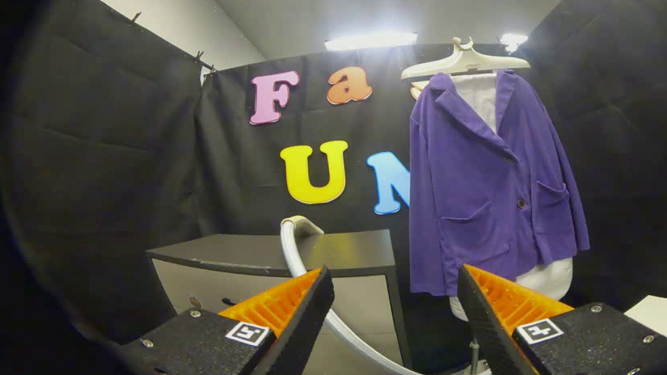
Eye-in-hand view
For this image, determine the depth of the spot at pixel (x=432, y=45). [meters]

1.14

What's the camera's distance to the spot at pixel (x=303, y=43)? [meters]

2.79

State how much farther from the camera the spot at pixel (x=264, y=152) is than the spot at pixel (x=503, y=184). [meters]

0.73

Need the closer of the spot at pixel (x=243, y=91) and the spot at pixel (x=432, y=8) to the camera.

spot at pixel (x=243, y=91)

So how far is the spot at pixel (x=432, y=8) from the spot at pixel (x=243, y=91)? [meters]

2.24

Quick one: depth of the spot at pixel (x=594, y=220)? [meters]

0.63

What's the as-the-crow-flies distance from the spot at pixel (x=503, y=184) to the spot at pixel (x=594, y=220)? [meters]

0.63

